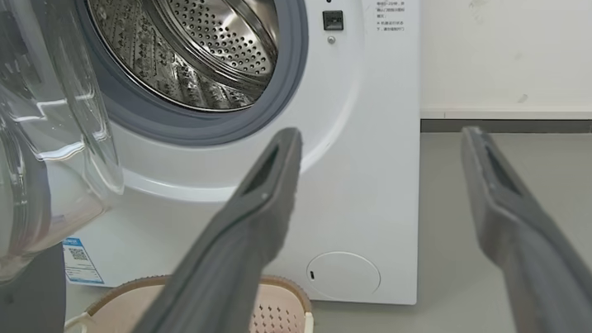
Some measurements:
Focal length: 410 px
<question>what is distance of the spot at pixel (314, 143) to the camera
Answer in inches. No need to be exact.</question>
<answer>roughly 21 in</answer>
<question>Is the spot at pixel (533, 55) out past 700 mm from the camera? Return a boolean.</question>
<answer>true</answer>
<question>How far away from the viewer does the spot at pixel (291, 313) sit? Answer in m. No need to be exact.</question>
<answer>roughly 0.60 m</answer>
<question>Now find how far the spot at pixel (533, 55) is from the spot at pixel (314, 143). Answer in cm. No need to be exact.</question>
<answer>roughly 73 cm</answer>
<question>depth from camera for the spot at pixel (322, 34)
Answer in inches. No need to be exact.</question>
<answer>roughly 18 in</answer>
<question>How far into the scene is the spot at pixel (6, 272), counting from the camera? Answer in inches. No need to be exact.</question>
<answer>roughly 13 in</answer>
